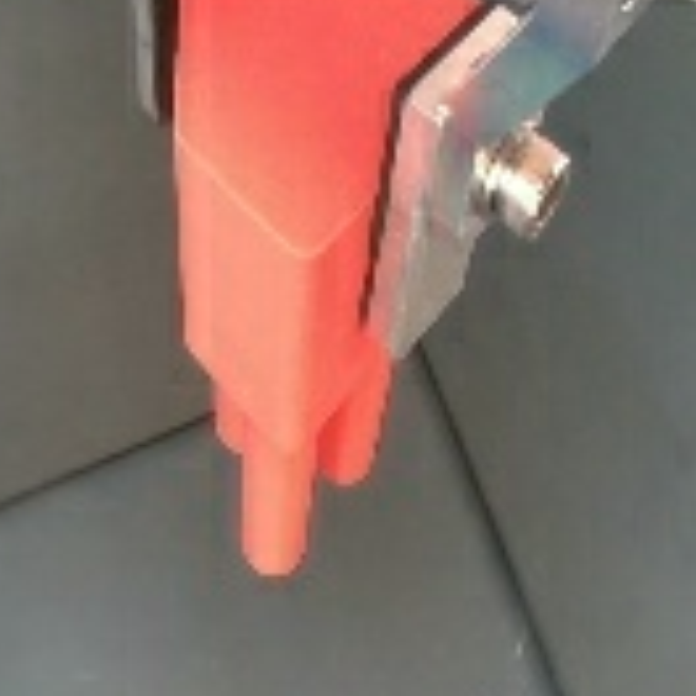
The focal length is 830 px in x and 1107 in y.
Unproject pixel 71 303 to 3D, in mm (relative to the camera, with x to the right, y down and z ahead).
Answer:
(-126, -15, 365)

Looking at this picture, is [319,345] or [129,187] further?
[129,187]

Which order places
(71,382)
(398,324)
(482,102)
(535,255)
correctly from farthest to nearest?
(535,255) > (71,382) > (398,324) > (482,102)

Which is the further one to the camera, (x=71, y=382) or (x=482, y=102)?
(x=71, y=382)

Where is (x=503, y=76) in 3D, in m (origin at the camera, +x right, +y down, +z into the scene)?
(0.020, -0.027, 0.112)

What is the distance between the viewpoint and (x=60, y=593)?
37.0 centimetres

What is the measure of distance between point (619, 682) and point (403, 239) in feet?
0.97

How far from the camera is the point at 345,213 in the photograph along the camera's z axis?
0.405 feet

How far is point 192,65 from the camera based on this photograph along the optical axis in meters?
0.13

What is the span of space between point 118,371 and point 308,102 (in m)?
0.27

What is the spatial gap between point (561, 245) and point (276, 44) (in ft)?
0.96

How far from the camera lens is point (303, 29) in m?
0.14

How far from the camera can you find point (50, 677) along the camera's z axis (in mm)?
356

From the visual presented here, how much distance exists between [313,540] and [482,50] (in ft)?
1.00

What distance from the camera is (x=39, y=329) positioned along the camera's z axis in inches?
14.22

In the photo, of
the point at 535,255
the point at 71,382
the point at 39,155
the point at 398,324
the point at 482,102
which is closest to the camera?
the point at 482,102

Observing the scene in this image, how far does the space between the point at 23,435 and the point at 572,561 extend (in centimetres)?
25.5

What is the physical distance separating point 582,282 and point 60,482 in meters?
0.26

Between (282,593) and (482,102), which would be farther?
(282,593)

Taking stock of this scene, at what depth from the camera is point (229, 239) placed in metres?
0.13

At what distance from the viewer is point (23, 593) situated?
367mm

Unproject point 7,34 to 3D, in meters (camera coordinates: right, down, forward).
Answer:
(-0.141, -0.098, 0.328)

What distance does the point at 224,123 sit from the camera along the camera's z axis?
0.13m
